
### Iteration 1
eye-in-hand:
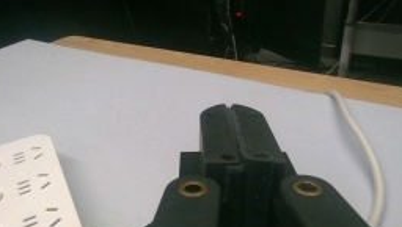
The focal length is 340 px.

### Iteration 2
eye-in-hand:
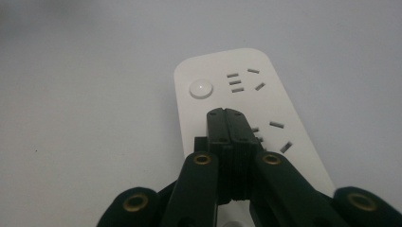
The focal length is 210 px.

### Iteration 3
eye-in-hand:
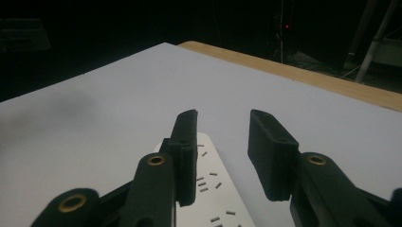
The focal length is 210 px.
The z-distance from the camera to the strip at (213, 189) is 0.193 m.
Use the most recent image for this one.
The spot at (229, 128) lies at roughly 0.305 m from the camera.
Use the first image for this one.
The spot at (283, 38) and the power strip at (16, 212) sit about 1.995 m from each other.
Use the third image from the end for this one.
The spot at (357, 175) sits 0.291 m from the camera.
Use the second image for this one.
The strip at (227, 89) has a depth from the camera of 0.134 m.
